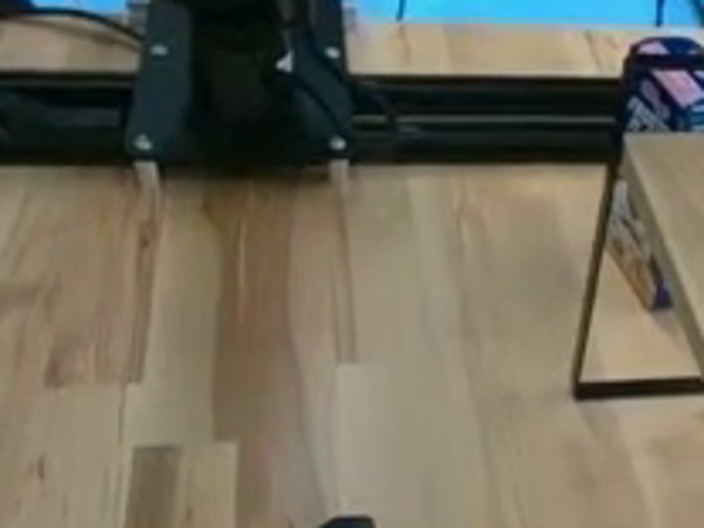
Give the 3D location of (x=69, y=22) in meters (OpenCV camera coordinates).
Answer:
(-0.184, -0.161, 0.811)

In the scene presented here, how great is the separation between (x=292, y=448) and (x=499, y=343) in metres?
0.12

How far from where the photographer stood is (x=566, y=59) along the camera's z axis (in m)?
0.79

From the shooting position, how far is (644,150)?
428 mm

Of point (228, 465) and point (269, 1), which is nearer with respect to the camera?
point (228, 465)

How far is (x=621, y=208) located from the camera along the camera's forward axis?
1.954 ft

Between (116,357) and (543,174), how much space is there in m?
0.28

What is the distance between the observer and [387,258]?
0.61 meters

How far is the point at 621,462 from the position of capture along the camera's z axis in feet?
1.62

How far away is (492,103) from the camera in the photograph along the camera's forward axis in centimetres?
71.6

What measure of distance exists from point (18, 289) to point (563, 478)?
29.2cm

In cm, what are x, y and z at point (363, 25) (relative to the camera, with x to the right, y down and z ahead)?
(1.3, -16.9, 81.4)

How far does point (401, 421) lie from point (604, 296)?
0.475ft

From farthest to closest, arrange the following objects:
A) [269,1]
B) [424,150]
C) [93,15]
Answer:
[93,15]
[424,150]
[269,1]

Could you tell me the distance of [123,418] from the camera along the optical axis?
20.57 inches

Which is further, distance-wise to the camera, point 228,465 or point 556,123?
point 556,123

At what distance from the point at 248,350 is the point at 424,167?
0.19 m

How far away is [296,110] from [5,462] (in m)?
0.26

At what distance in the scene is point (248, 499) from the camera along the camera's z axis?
48.3 cm

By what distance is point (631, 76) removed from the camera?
0.55 metres

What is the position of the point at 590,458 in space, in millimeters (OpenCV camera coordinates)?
(111, 90, 495)

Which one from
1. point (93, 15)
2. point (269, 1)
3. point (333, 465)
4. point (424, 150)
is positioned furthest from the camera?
point (93, 15)
